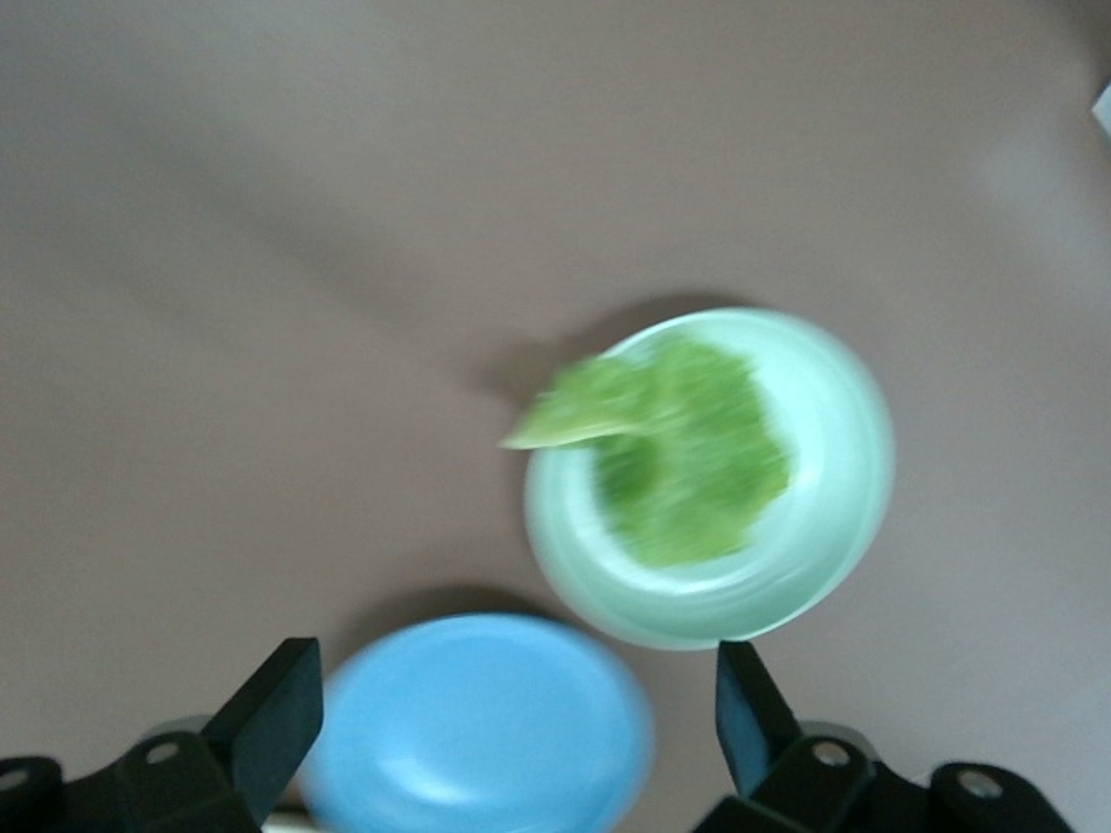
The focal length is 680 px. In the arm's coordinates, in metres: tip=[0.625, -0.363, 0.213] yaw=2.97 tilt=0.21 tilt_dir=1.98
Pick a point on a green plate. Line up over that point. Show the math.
Green plate: at (823, 400)
Where the gripper would land: (496, 435)
Offset right in the picture ≈ 0.184 m
Offset up in the picture ≈ 0.015 m
Picture right, in the arm's axes = (cos(yaw), sin(yaw)) = (cos(2.97), sin(2.97)) = (-0.985, 0.171)
Picture up, in the arm's axes = (-sin(yaw), cos(yaw)) = (-0.171, -0.985)
Move = offset right × picture right + offset up × picture up = 0.184 × (-0.985, 0.171) + 0.015 × (-0.171, -0.985) = (-0.184, 0.017) m
New position = tip + move = (0.625, -0.363) + (-0.184, 0.017) = (0.441, -0.346) m
Distance to move = √((-0.184)² + 0.017²) = 0.185 m
Lined up before the move (within 0.02 m)? 0.185 ≥ 0.02, so no
